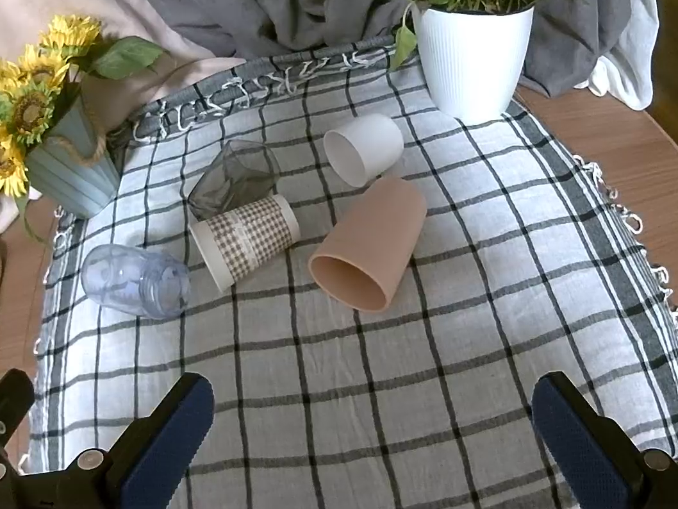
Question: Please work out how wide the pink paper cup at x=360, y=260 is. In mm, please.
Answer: 66 millimetres

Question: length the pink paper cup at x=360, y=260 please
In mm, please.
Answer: 123 millimetres

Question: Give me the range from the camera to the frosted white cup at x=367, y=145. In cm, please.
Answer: 38.3 centimetres

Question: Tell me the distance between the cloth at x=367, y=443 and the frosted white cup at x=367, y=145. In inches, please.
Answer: 10.9 inches

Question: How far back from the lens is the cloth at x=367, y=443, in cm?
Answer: 29.1 centimetres

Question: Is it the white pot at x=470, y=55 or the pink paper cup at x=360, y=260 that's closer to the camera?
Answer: the pink paper cup

